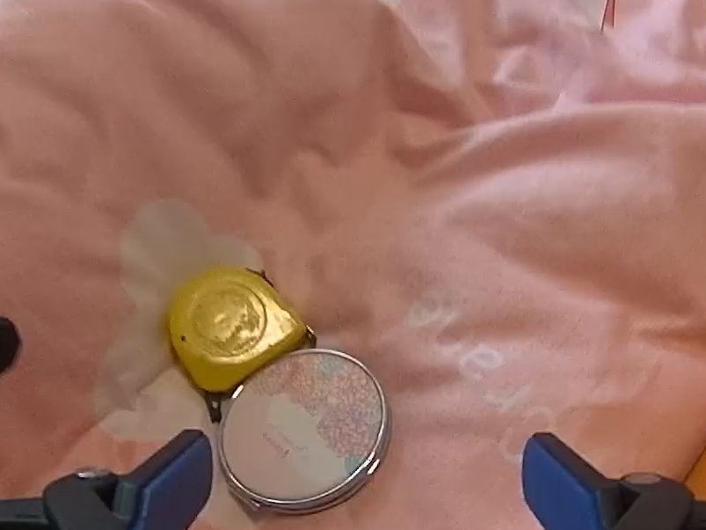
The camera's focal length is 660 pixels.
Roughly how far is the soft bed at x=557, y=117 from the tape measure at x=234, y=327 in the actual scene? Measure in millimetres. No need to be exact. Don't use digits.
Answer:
one hundred seventy-eight millimetres
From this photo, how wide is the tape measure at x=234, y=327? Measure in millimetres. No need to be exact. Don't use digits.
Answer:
fifty-five millimetres
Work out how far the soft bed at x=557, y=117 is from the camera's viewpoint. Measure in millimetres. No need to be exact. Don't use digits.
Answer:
two hundred ninety-eight millimetres
